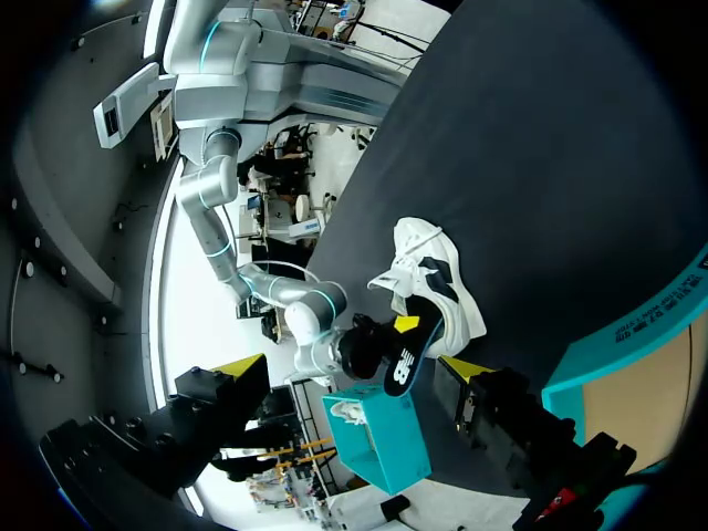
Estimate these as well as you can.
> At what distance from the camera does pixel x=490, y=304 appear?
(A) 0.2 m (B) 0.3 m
B
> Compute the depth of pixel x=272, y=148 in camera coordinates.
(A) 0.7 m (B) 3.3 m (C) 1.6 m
B
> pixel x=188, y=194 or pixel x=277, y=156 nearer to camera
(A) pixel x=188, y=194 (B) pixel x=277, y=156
A
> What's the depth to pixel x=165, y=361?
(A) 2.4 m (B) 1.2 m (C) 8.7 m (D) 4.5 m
A
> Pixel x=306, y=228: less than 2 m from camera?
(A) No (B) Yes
A
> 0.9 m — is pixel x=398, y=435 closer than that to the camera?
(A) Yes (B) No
A
